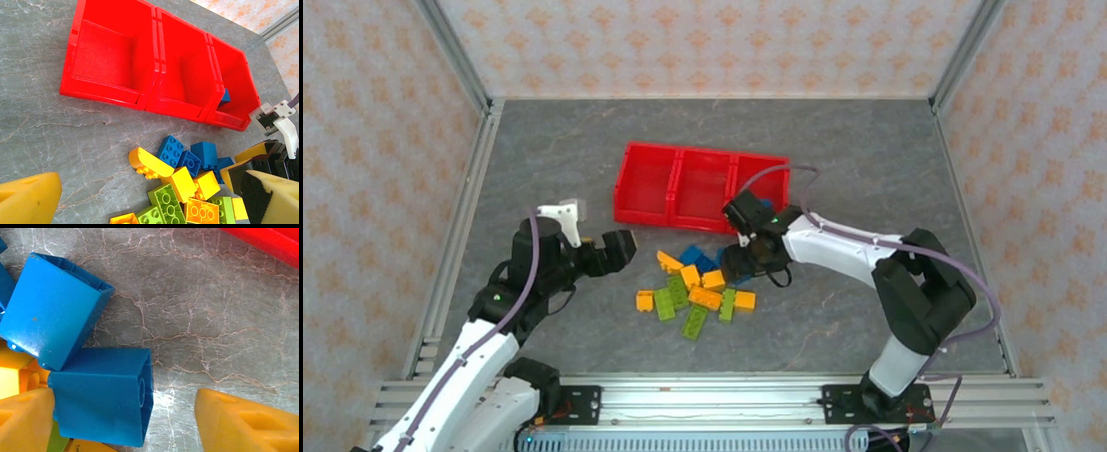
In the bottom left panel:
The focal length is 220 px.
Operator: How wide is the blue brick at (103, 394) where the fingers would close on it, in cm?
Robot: 4.5 centimeters.
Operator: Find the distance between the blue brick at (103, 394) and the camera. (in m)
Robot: 0.087 meters.
